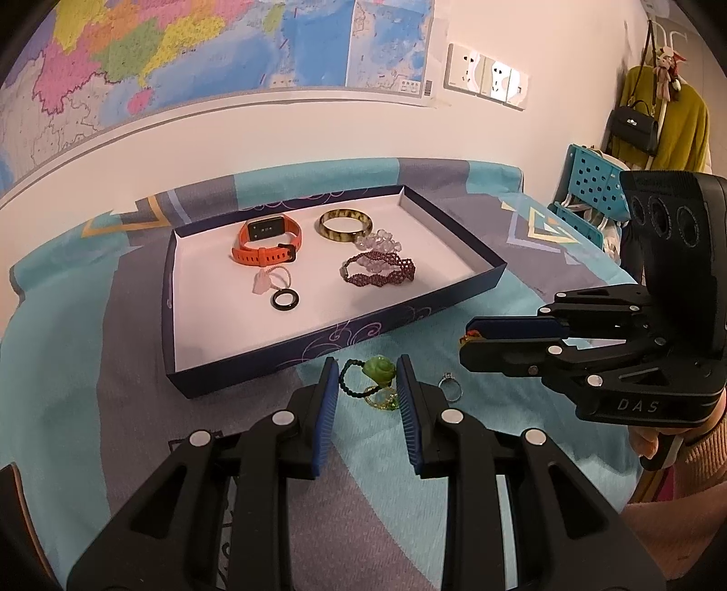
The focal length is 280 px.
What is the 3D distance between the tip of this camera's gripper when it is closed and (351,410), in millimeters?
55

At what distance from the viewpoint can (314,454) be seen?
0.068 meters

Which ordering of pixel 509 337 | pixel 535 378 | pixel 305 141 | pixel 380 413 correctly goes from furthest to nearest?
1. pixel 305 141
2. pixel 535 378
3. pixel 380 413
4. pixel 509 337

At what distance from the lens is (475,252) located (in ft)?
0.928

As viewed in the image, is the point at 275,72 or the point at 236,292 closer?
the point at 236,292

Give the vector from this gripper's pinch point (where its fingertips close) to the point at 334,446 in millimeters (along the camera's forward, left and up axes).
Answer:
(17, 18, -57)

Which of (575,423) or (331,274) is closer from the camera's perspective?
(575,423)

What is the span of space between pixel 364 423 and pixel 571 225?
936 millimetres

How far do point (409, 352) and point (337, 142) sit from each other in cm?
32.0

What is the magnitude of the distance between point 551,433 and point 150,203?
1.589ft

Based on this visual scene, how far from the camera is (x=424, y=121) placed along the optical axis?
40.2 centimetres

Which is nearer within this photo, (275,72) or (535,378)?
(535,378)

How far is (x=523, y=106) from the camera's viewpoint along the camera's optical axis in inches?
17.72

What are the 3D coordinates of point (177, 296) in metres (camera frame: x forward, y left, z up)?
(0.213, 0.171, -0.003)

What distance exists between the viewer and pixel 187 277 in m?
0.232

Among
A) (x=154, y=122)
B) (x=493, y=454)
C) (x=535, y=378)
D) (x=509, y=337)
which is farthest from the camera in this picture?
(x=154, y=122)

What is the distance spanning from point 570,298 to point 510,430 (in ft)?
0.325

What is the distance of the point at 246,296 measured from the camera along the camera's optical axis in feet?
0.737

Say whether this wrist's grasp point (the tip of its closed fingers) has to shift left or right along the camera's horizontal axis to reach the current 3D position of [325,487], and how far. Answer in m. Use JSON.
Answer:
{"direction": "left", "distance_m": 0.023}

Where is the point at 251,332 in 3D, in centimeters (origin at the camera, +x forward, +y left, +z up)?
(20.0, 8.7, -3.0)

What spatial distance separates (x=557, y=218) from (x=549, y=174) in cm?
34.9

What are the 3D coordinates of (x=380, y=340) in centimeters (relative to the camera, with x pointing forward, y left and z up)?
(21.1, -1.2, -3.6)

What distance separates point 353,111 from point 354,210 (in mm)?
164

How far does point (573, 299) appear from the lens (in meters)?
0.144

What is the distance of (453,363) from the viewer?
0.200 m

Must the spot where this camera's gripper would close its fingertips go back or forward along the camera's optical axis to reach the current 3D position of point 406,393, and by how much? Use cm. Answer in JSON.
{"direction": "back", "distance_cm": 3.6}

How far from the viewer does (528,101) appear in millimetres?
447
